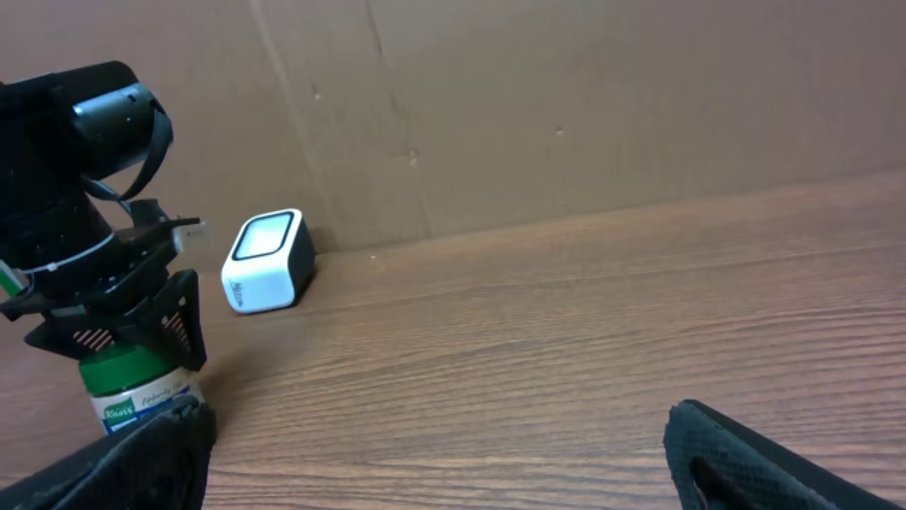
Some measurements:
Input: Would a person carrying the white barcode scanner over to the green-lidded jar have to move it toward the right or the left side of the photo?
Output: left
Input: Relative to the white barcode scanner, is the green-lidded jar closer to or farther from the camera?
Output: closer
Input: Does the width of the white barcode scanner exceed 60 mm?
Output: yes
